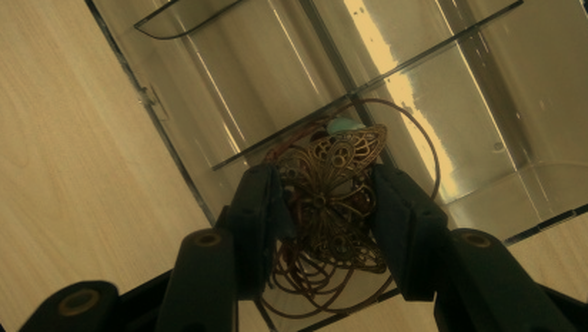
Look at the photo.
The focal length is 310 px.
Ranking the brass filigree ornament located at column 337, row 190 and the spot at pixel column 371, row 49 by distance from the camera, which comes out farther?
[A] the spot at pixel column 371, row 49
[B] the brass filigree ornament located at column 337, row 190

A

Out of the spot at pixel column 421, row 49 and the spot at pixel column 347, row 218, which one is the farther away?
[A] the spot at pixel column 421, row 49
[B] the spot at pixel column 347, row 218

A

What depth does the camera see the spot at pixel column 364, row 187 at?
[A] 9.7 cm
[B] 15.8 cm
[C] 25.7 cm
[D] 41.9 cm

A

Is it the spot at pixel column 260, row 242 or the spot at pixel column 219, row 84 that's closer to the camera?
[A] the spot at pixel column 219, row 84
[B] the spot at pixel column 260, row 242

B

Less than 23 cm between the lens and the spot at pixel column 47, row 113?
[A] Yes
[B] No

A

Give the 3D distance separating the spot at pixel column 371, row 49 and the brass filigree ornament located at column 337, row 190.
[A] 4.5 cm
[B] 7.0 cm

B

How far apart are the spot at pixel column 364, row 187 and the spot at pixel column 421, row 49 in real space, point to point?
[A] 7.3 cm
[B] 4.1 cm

A

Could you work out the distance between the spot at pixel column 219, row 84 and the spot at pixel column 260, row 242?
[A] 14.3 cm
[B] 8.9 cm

B

